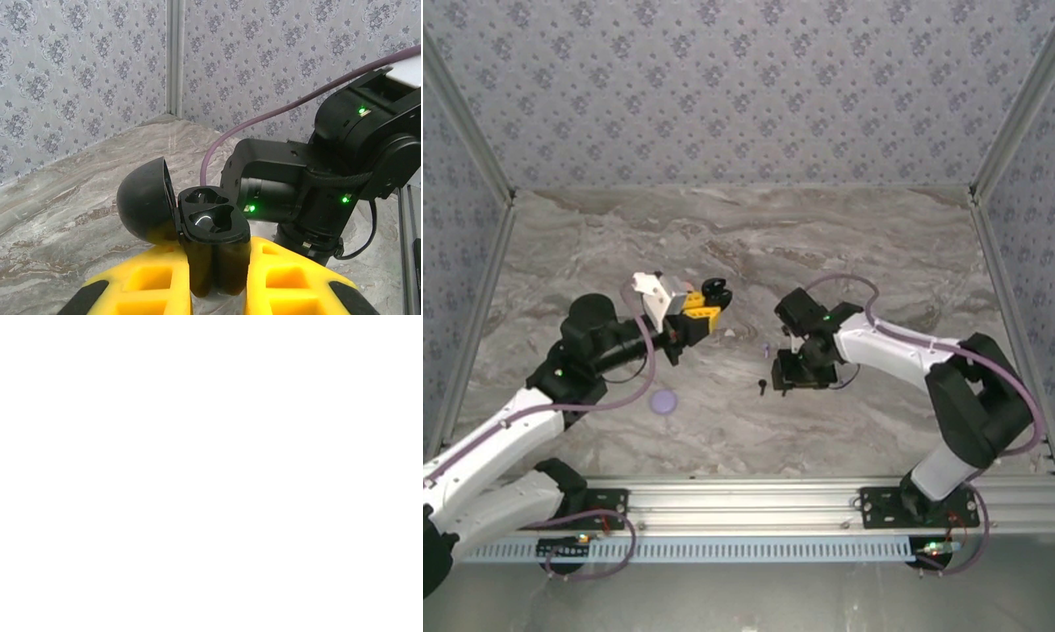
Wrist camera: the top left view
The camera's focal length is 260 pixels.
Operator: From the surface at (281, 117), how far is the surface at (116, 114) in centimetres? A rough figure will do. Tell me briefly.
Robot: approx 49 cm
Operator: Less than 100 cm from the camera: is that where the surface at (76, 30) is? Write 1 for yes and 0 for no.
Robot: 1
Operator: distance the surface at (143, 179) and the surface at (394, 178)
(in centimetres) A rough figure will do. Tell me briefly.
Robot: About 20 cm.
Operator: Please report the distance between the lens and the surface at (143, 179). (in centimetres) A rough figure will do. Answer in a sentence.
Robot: The camera is 8 cm from the surface at (143, 179).
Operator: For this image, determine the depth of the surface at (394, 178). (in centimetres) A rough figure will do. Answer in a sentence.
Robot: The surface at (394, 178) sits about 19 cm away.
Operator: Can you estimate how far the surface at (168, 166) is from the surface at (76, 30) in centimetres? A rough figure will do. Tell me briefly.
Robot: Roughly 36 cm.
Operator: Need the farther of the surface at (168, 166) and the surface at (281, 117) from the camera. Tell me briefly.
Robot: the surface at (281, 117)
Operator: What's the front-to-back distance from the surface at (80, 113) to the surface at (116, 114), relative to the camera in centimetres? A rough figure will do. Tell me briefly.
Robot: Around 10 cm, I think.
